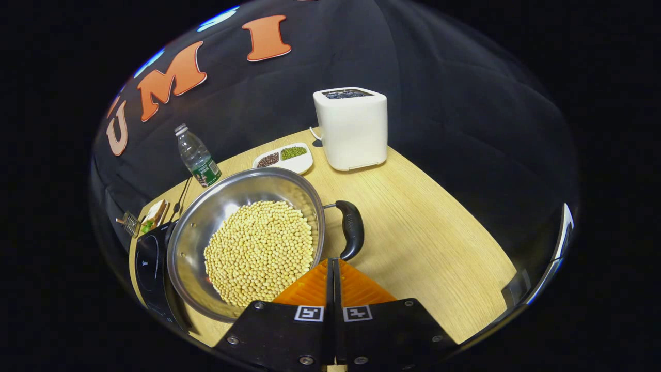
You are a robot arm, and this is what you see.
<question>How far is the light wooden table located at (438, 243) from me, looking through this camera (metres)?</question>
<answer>Around 0.183 metres.</answer>
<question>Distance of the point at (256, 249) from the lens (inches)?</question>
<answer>The point at (256, 249) sits about 8.3 inches away.</answer>
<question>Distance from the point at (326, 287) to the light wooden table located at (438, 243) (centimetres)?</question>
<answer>Somewhere around 17.6 centimetres.</answer>
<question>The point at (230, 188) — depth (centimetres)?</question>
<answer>Its depth is about 26.9 centimetres.</answer>
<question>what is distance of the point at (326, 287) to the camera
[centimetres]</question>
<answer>Depth: 9.4 centimetres.</answer>
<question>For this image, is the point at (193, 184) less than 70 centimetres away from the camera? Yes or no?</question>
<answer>yes</answer>
